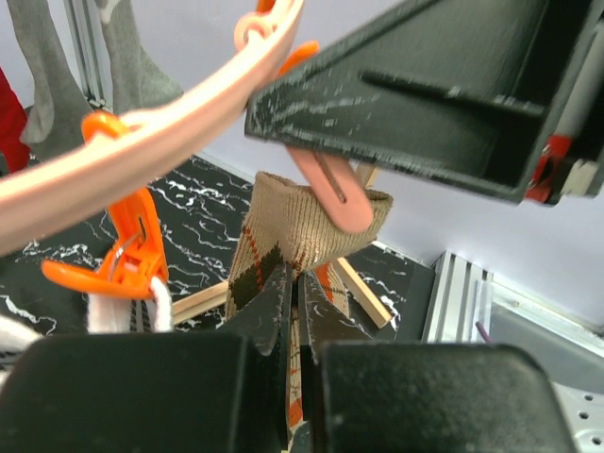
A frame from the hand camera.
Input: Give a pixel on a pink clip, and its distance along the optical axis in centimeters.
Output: (330,184), 12.3 cm
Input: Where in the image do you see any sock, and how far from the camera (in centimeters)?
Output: (302,226), 13.3 cm
